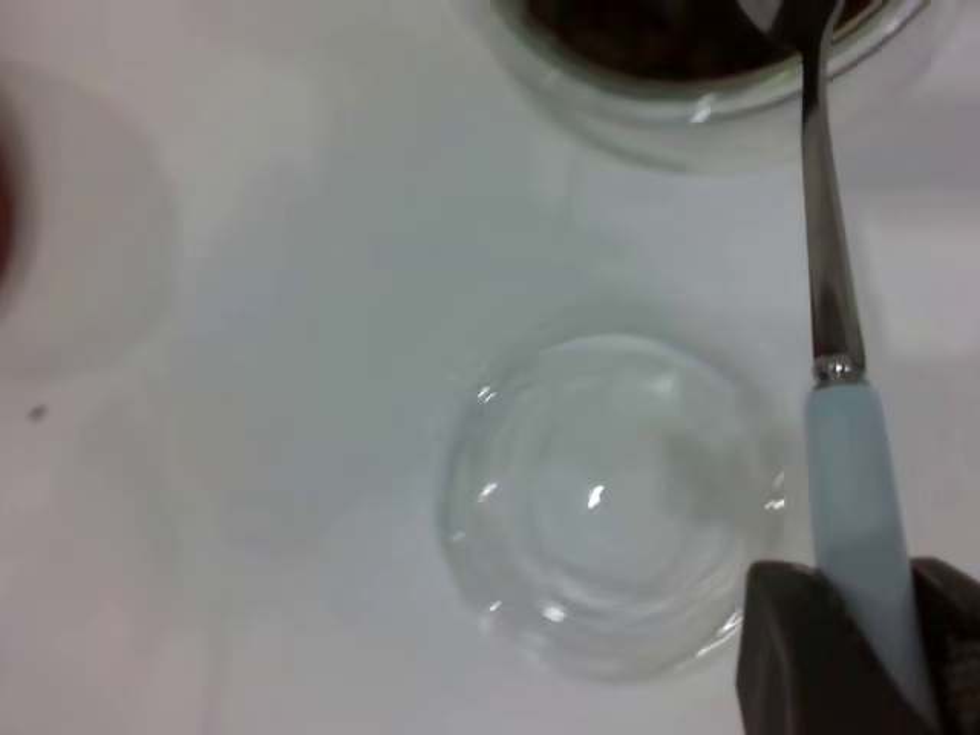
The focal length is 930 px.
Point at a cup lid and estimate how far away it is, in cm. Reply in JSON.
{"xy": [614, 507], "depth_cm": 24.3}
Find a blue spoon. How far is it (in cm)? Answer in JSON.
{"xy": [856, 490], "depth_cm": 9.8}
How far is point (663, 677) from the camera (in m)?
0.246
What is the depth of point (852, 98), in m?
0.214
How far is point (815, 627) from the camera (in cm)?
10.4
